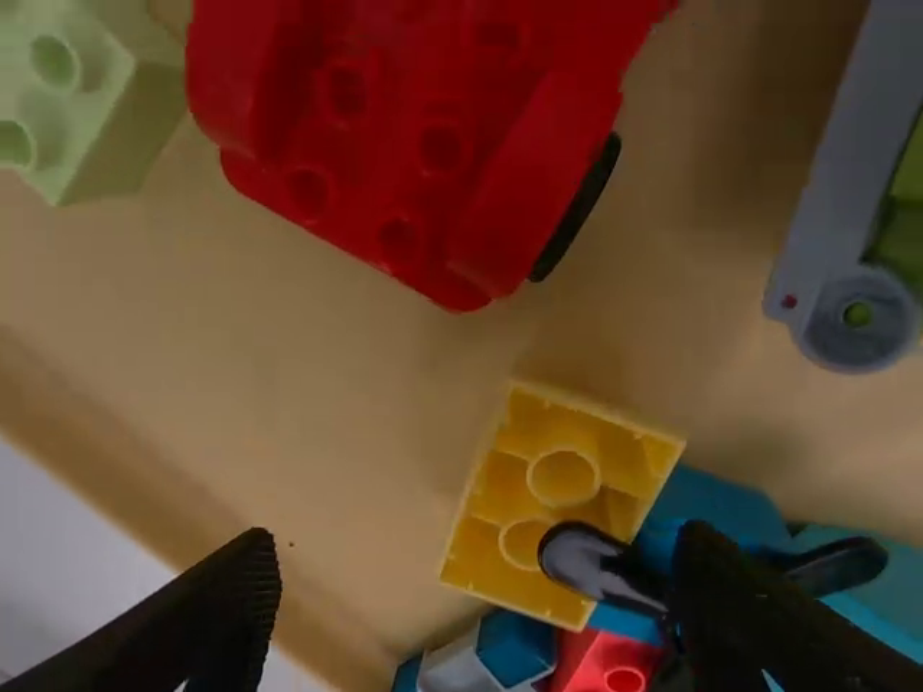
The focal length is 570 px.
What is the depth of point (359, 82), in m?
0.083
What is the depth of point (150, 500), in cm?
14.3
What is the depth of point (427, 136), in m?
0.084
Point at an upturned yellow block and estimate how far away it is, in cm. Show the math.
Pixel: (491, 526)
Edge pixels: (473, 474), (631, 540)
Apparent size = sqrt((631 - 473)**2 + (540 - 474)**2) = 171 px
Real size ~ 3.2 cm
Distance from the camera = focal length * real size / apparent size = 570 * 3.2 / 171 = 10.7 cm
